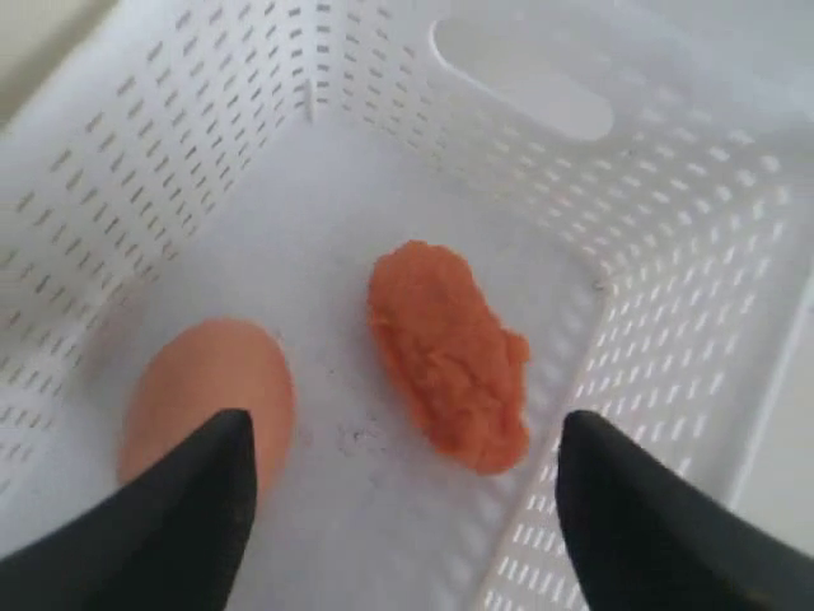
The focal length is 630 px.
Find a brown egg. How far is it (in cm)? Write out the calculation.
Location: (224, 363)
Edge pixels: (134, 395), (294, 414)
Size in pixels = √((294 - 134)² + (414 - 395)²) = 161 px
Physical size ≈ 4.3 cm
Depth = focal length · physical size / size in pixels = 630 · 4.3 / 161 = 16.8 cm
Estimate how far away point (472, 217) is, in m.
0.21
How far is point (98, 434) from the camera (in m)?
0.18
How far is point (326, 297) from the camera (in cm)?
19.6
